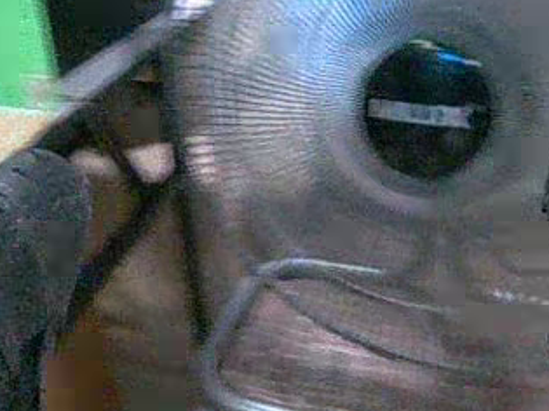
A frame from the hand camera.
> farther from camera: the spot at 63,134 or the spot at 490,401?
The spot at 490,401.
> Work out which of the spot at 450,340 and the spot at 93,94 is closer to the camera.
The spot at 93,94.
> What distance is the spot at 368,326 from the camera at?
66.1 centimeters.
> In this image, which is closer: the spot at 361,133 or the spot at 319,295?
The spot at 361,133.
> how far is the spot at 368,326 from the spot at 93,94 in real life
33.0 centimeters.
